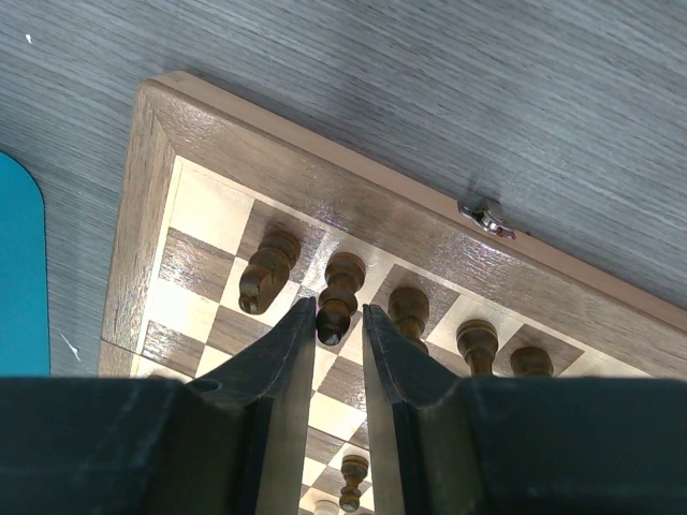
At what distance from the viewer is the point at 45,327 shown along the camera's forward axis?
26.3 centimetres

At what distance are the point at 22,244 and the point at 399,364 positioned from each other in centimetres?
23.3

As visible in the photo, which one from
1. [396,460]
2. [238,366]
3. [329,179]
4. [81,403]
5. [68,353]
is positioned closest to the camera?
[81,403]

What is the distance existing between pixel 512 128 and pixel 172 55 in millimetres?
136

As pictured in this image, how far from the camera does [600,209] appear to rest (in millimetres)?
170

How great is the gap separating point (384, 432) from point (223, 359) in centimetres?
15.7

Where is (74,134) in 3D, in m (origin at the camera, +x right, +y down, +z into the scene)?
(-0.123, -0.056, 0.190)

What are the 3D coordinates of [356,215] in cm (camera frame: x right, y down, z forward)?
(0.5, -1.6, 16.1)

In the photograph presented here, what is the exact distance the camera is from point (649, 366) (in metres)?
0.177

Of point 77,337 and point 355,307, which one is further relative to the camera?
point 77,337

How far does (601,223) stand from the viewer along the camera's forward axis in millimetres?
173

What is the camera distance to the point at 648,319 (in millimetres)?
166

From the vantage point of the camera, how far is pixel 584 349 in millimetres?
178

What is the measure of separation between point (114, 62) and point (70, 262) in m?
0.119

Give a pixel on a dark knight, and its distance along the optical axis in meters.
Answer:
(266,274), 0.147 meters

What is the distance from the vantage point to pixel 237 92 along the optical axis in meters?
0.168

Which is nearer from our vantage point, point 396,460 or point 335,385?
point 396,460

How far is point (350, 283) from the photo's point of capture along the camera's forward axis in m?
0.165
